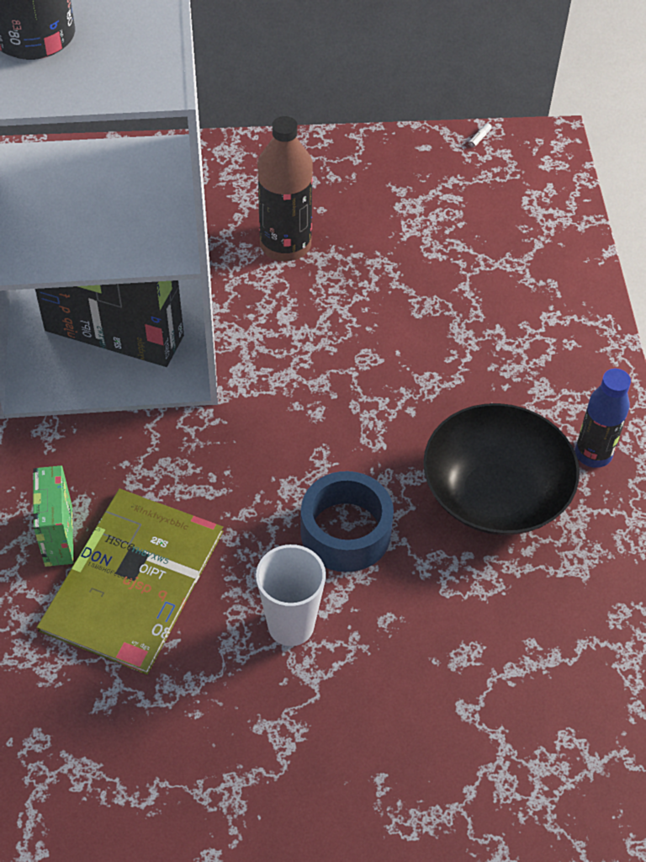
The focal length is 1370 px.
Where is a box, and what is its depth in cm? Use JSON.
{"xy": [53, 516], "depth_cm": 143.0}
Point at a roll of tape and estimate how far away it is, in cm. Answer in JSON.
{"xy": [353, 494], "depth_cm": 152.7}
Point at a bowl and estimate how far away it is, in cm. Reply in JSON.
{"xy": [501, 469], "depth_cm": 157.0}
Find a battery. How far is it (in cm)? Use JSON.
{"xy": [479, 135], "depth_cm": 188.1}
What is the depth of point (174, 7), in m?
1.333
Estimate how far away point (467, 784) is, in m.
1.357
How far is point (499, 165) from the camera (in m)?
1.862
